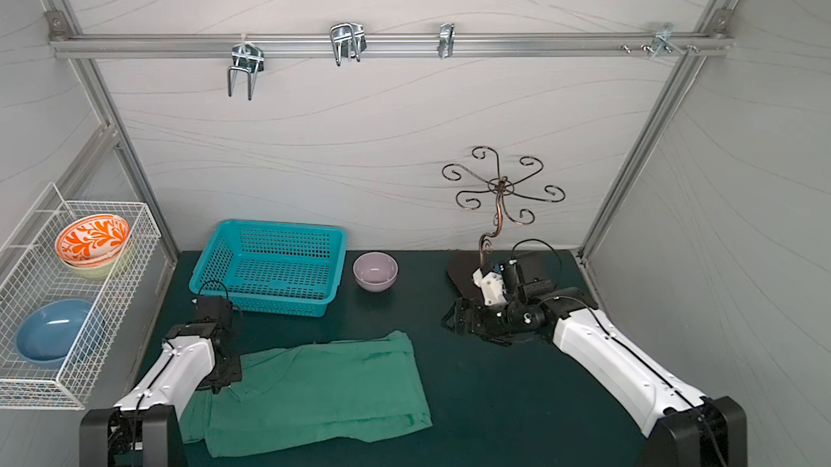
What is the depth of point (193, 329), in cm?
66.1
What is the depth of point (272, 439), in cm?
86.2
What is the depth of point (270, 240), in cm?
119.4
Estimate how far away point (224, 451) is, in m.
0.86
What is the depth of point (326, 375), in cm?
95.4
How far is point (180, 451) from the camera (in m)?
0.47
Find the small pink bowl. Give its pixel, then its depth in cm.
(375, 271), 114.5 cm
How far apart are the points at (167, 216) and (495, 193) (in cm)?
83.5
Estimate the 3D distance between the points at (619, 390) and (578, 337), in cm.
7.9
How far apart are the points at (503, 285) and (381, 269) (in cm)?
47.6
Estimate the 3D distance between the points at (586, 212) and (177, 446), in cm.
112.8
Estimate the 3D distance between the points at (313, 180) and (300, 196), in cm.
6.0
